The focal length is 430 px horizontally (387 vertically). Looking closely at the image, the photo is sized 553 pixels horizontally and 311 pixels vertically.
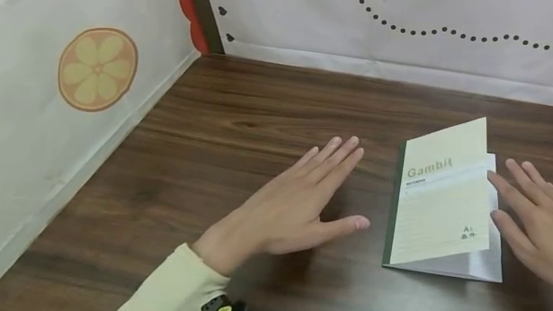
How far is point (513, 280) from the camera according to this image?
1.598 ft

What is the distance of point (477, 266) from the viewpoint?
1.627 ft

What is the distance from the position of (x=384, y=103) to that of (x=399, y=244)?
280mm

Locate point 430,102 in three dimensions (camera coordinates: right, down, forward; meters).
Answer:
(0.262, -0.096, 0.696)

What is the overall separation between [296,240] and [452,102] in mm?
409

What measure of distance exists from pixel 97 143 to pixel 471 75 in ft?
1.94

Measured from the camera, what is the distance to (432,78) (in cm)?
70.5

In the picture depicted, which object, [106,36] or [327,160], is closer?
[327,160]

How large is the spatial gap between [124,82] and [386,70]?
41.6cm

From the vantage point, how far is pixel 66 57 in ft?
1.97

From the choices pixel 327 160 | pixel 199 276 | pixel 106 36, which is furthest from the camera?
pixel 106 36

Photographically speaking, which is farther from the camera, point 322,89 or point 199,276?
point 322,89

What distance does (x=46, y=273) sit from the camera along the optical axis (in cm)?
61.7

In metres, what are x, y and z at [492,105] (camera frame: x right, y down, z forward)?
(0.367, -0.088, 0.670)

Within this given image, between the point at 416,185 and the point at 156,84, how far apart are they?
0.47m

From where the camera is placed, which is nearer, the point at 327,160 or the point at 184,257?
the point at 184,257

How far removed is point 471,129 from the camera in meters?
0.53

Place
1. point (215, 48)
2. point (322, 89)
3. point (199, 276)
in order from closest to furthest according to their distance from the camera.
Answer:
point (199, 276)
point (322, 89)
point (215, 48)

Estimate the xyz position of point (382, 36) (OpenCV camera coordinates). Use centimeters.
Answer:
(17.3, -21.9, 67.8)

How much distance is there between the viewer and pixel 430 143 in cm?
58.4

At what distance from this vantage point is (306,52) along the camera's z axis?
76.8 cm

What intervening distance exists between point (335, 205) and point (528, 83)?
399 millimetres

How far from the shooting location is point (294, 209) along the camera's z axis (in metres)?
0.47
